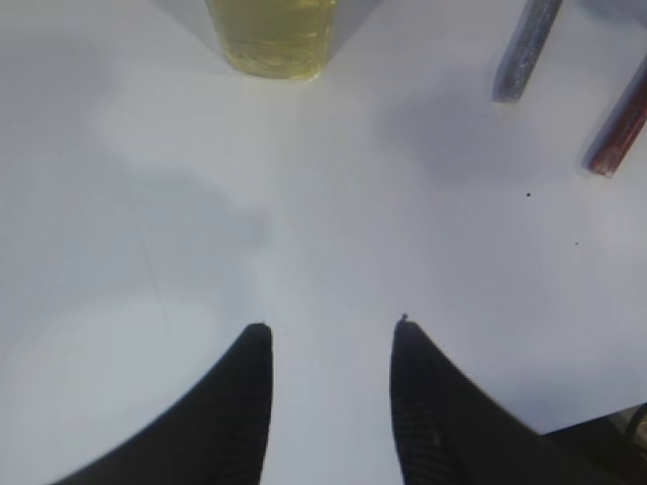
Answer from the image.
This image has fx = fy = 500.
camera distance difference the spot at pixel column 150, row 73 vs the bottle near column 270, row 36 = 0.04 meters
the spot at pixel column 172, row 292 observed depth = 0.28 meters
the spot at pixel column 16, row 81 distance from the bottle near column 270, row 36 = 0.15 meters
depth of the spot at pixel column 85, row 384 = 0.28 meters
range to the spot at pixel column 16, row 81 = 0.28 meters
